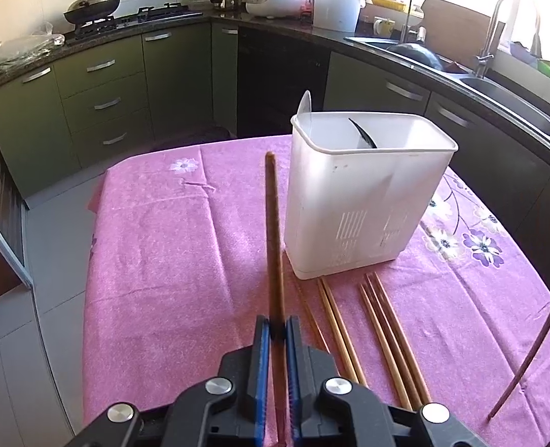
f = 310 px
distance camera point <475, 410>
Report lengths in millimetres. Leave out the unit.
216
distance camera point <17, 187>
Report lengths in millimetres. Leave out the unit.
1274
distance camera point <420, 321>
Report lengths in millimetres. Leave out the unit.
290
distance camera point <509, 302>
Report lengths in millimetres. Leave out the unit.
309
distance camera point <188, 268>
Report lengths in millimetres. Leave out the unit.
322
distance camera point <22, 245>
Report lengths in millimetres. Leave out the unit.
1144
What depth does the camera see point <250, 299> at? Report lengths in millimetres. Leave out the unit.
300
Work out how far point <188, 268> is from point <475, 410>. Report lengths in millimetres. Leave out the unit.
333
